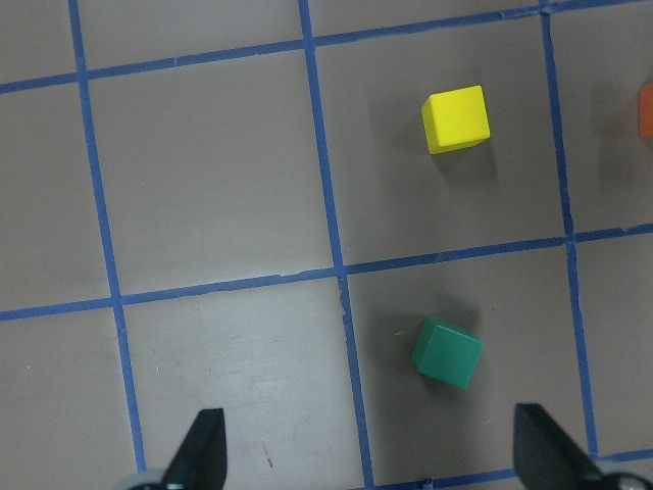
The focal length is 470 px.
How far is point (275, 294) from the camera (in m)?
0.497
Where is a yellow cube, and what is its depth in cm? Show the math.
Position in the image: (454, 114)
Endpoints: (424, 125), (485, 113)
Span in pixels = √((485 - 424)² + (125 - 113)²) = 62 px
Real span ≈ 5.7 cm
Distance = focal length × real span / span in pixels = 470 × 5.7 / 62 = 43.2 cm
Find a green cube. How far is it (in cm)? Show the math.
Position in the image: (447, 351)
Endpoints: (417, 342), (476, 363)
Span in pixels = √((476 - 417)² + (363 - 342)²) = 63 px
Real span ≈ 5.8 cm
Distance = focal length × real span / span in pixels = 470 × 5.8 / 63 = 43.3 cm
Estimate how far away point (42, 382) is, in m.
0.504
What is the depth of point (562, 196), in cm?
48.9
